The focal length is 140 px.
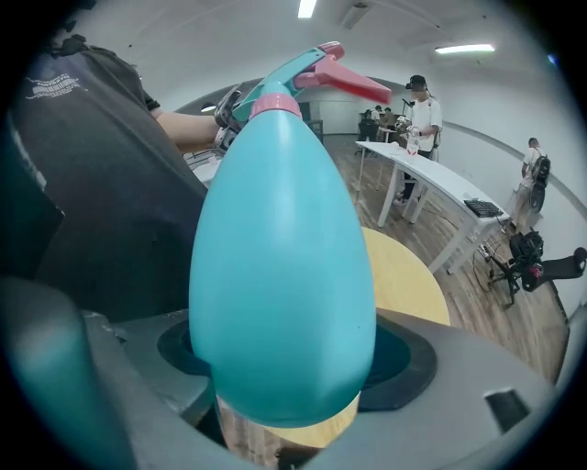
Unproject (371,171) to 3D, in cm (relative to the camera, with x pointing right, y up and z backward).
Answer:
(198.2, 158.2, -297.2)

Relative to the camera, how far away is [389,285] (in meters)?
0.35

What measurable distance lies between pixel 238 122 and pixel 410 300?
60.0cm

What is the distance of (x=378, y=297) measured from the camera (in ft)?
1.10

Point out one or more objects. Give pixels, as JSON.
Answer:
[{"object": "spray bottle", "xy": [280, 267]}]

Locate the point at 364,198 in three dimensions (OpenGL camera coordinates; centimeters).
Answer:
(122.7, 61.4, -213.9)

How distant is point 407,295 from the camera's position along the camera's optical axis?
320mm

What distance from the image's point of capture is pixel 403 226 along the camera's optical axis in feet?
5.19

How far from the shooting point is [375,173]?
2.88m

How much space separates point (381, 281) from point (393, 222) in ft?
5.71

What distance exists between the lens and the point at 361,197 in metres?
2.16

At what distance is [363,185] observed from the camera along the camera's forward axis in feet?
8.08

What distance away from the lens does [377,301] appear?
0.33 meters
